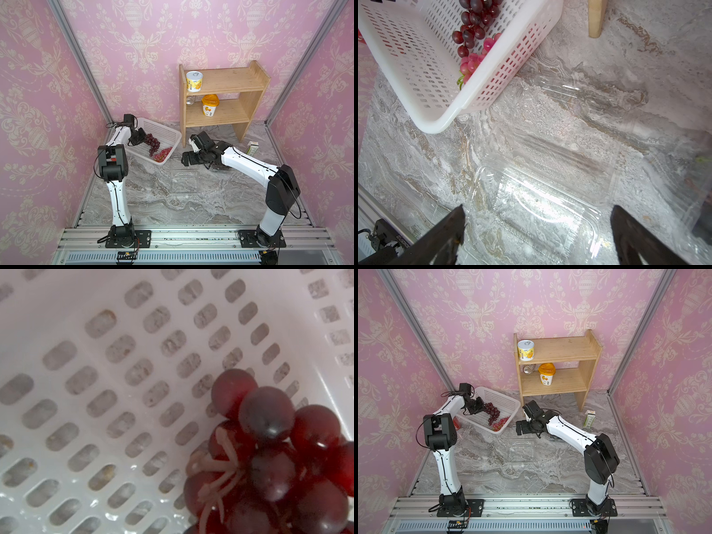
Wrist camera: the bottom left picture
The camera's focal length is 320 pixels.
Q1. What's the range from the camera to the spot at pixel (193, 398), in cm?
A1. 12.6

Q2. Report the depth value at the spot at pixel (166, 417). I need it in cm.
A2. 12.4

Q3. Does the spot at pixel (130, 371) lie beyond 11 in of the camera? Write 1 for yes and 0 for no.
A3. 0

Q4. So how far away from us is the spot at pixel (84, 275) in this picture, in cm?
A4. 10.8

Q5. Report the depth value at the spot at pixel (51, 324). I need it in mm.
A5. 109

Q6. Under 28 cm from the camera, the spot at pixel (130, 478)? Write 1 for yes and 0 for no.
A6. 1

